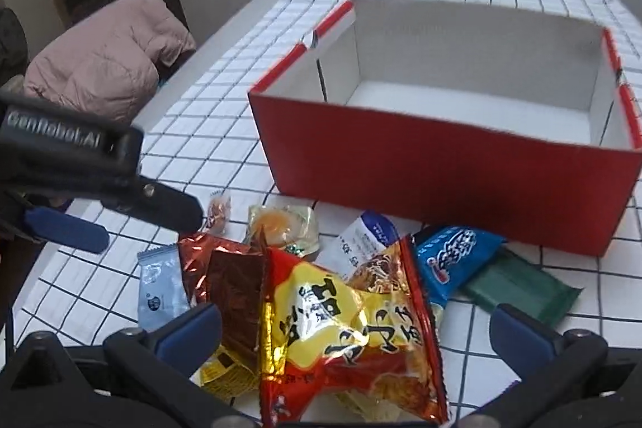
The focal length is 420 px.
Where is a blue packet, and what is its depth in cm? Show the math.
Pixel: (451, 257)
Edges: (429, 233), (472, 276)
Size in the image = sqrt((472 - 429)^2 + (276 - 233)^2) = 61 px
Physical size ≈ 4.1 cm
Depth = focal length * physical size / size in the image = 420 * 4.1 / 61 = 28.2 cm
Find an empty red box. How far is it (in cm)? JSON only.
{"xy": [444, 176], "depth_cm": 28.4}
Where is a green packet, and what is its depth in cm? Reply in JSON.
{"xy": [522, 285], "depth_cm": 27.1}
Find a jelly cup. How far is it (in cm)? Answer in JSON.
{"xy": [283, 229], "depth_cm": 30.4}
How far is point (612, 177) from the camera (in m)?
0.227
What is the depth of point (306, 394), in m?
0.162
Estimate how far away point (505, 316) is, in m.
0.116
